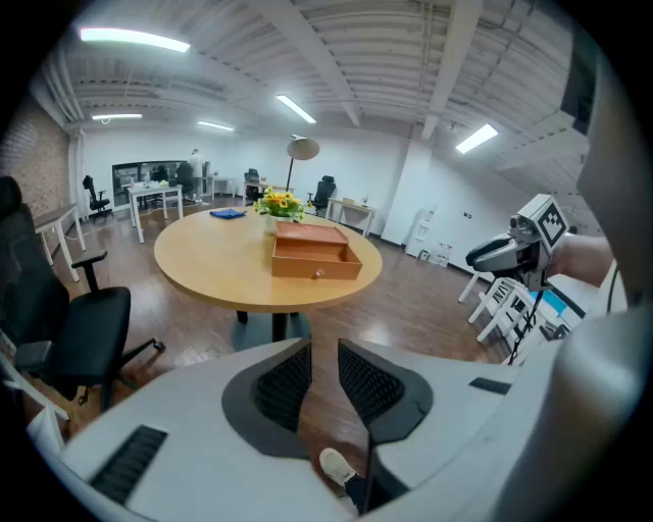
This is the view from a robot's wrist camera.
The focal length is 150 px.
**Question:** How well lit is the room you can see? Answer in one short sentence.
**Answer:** The room is brightly lit by ceiling lights.

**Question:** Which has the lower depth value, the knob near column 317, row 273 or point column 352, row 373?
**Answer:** point column 352, row 373

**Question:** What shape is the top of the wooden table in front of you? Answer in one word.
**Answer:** Round

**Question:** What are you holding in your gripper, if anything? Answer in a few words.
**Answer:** Nothing

